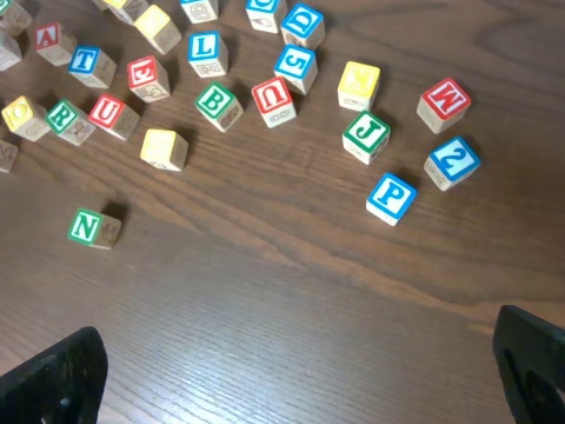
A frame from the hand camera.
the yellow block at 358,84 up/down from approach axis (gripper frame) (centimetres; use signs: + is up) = 3.3
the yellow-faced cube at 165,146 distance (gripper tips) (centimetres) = 29.7
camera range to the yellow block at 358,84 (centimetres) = 33.4
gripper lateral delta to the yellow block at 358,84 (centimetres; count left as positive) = -6.0
